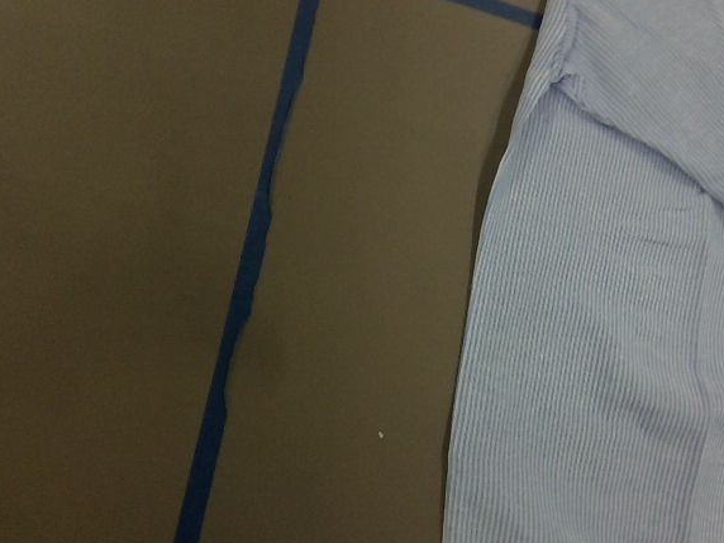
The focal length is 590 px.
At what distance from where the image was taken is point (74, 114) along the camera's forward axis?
26.3cm

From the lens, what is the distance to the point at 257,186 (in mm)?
274

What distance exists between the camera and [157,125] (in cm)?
27.0

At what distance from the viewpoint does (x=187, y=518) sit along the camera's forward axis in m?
0.245

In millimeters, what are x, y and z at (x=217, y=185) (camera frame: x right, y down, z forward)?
(-66, -39, 271)

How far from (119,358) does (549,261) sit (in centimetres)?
20.8

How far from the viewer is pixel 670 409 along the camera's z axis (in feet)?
0.980

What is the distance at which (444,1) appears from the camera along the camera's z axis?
0.310m

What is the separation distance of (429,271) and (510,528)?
0.125 meters

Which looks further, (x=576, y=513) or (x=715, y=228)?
(x=715, y=228)

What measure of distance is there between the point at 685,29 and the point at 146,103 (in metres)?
0.302

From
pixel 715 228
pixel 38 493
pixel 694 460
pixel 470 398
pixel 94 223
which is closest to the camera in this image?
pixel 38 493

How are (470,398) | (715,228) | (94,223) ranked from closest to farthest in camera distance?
(94,223) → (470,398) → (715,228)

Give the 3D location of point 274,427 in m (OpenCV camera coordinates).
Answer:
(-0.039, 0.068, 0.259)

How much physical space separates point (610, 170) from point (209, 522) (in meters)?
0.263

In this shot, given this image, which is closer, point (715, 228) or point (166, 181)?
point (166, 181)

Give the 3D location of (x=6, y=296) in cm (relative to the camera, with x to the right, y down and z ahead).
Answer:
(-14.6, 1.0, 24.5)

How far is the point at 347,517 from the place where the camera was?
259 mm

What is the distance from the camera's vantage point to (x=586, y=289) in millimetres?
301

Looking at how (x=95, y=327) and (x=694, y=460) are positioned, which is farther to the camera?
(x=694, y=460)

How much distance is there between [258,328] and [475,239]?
0.376ft

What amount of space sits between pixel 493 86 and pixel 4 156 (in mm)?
232

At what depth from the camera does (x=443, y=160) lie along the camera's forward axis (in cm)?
29.7
